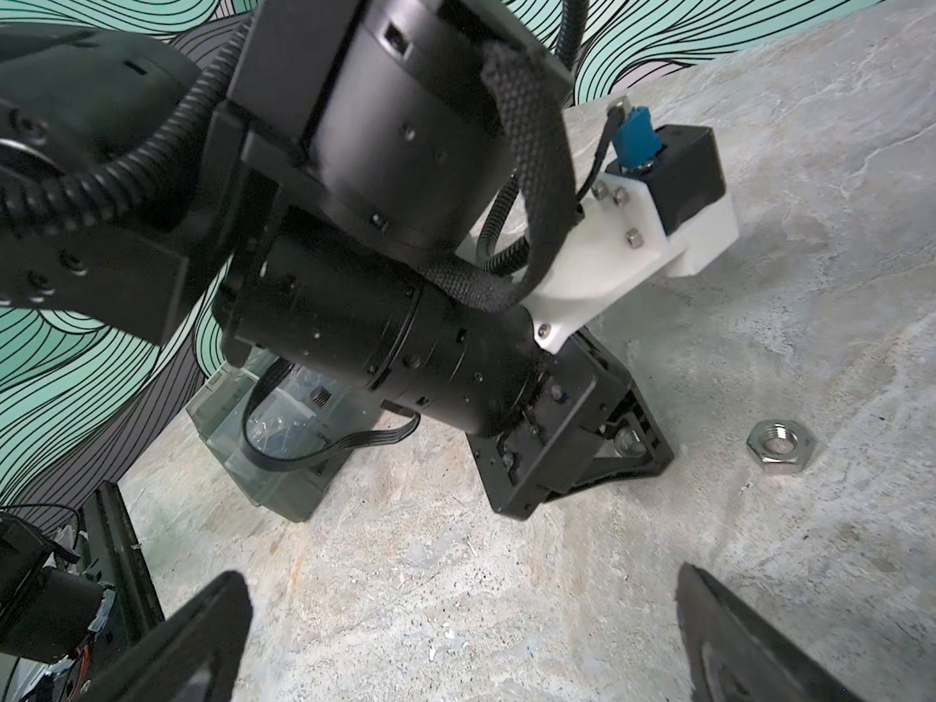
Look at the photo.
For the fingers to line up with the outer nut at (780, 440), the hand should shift 151 millimetres right.
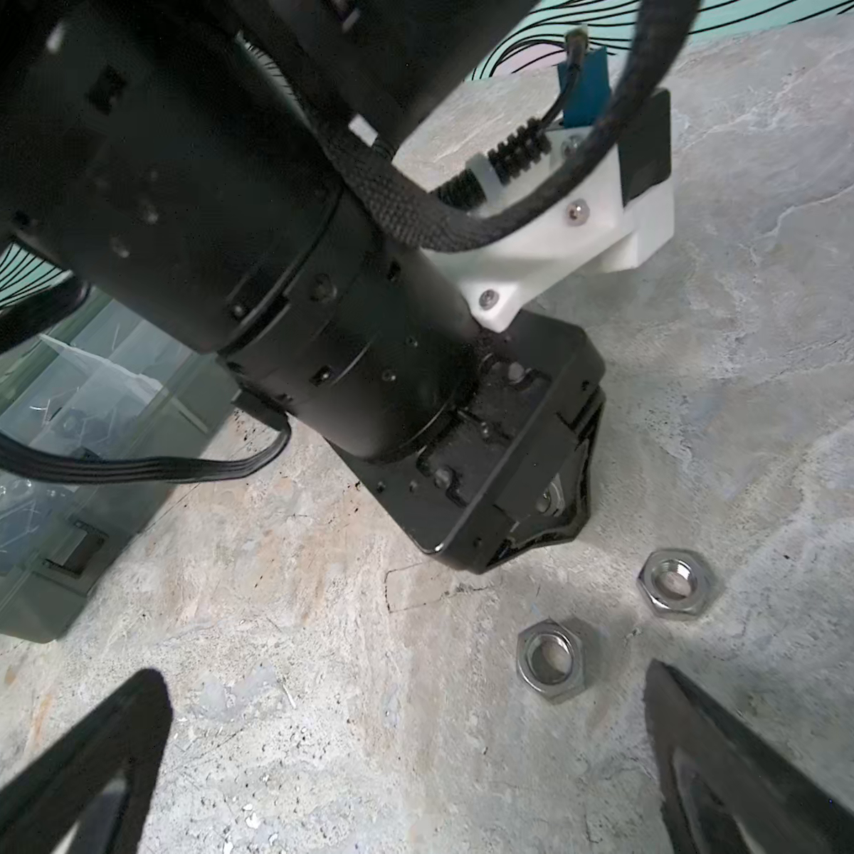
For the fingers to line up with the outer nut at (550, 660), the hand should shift 59 millimetres right.
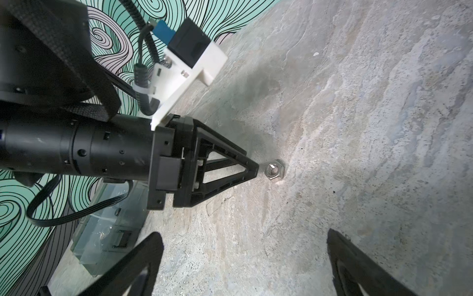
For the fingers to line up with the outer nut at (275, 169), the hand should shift 41 millimetres right.
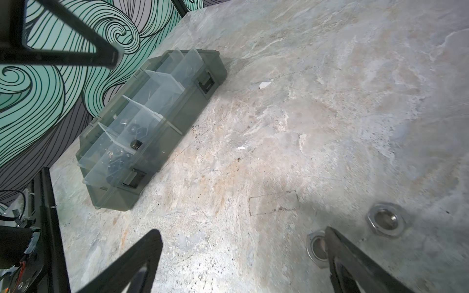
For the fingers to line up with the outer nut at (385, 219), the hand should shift 114 millimetres right.
